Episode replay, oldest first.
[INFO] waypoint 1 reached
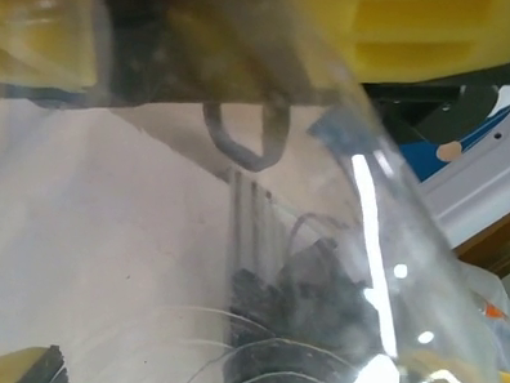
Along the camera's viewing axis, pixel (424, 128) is 0.202m out.
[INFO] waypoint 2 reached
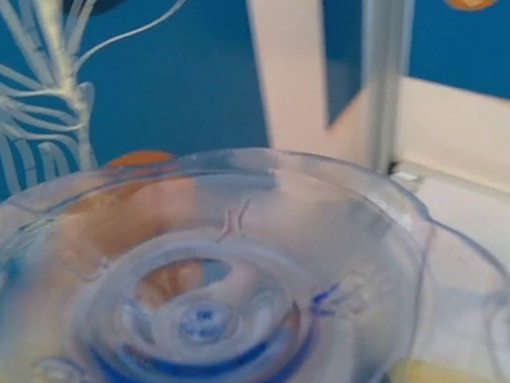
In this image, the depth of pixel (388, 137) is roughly 0.734m.
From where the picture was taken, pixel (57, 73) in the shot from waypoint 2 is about 0.276m away.
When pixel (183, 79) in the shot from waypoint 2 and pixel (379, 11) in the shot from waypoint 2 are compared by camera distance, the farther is pixel (379, 11) in the shot from waypoint 2.
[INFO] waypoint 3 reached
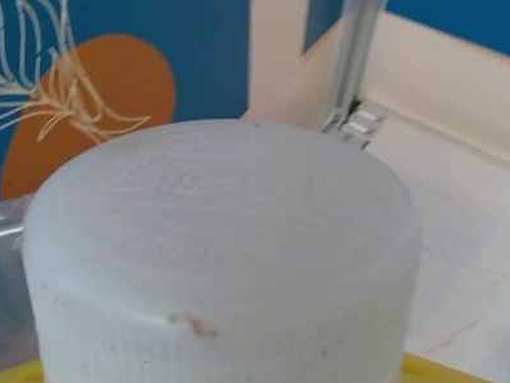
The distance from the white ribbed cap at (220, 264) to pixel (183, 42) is 0.346m.
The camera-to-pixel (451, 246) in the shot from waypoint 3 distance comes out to 0.590m.
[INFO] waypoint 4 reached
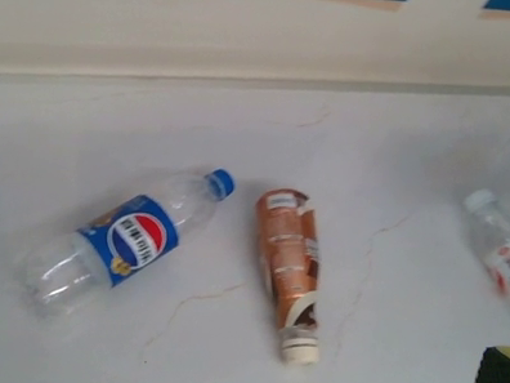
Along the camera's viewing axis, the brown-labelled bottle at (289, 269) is 0.474m out.
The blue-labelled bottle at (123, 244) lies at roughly 0.435m from the camera.
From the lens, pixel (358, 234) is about 0.587m away.
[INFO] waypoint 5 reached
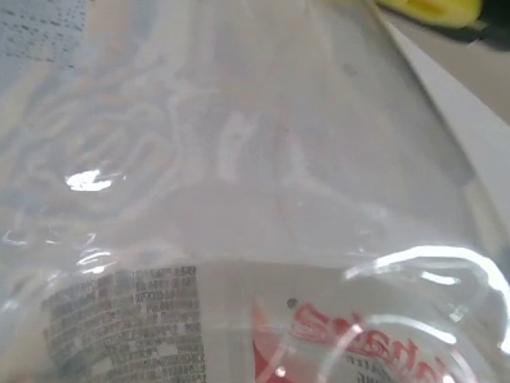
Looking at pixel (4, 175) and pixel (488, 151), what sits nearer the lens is pixel (4, 175).
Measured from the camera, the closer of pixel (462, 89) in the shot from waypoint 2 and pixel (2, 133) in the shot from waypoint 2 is pixel (2, 133) in the shot from waypoint 2.
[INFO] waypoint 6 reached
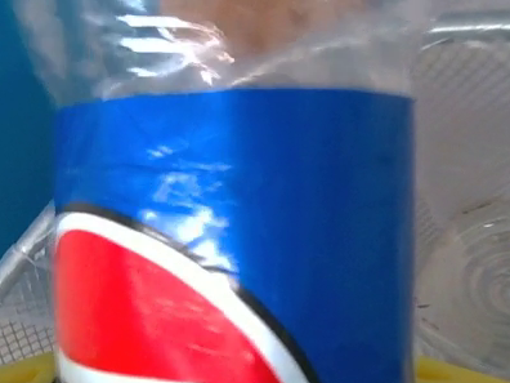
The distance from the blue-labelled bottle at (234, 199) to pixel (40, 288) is 0.133m.
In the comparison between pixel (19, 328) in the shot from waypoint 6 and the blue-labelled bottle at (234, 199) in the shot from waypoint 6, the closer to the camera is the blue-labelled bottle at (234, 199) in the shot from waypoint 6.
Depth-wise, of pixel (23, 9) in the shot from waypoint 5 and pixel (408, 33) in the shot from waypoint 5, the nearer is pixel (23, 9) in the shot from waypoint 5.
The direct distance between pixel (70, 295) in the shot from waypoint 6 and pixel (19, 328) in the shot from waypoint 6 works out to 0.120m.
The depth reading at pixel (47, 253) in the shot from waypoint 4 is 0.409m.
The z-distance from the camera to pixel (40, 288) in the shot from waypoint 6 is 0.164m.
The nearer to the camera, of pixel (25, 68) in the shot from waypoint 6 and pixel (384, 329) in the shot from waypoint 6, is pixel (384, 329) in the shot from waypoint 6.
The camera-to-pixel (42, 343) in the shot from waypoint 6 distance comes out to 0.173m.
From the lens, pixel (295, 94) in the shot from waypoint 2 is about 0.517m away.
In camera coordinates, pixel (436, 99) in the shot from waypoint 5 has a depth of 0.528m.
